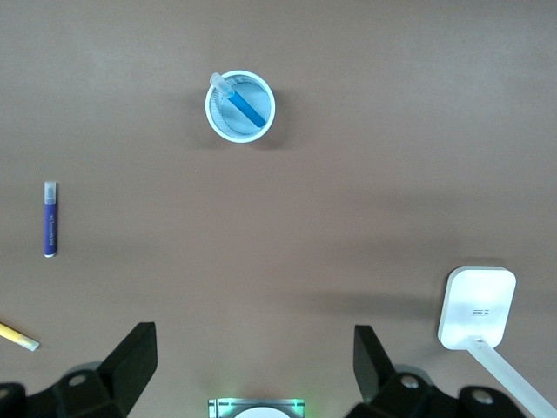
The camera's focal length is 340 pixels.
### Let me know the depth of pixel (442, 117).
0.535m

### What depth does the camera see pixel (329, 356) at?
0.650m

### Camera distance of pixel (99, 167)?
0.545m

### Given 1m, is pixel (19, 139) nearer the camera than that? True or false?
true

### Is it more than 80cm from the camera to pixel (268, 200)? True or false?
false

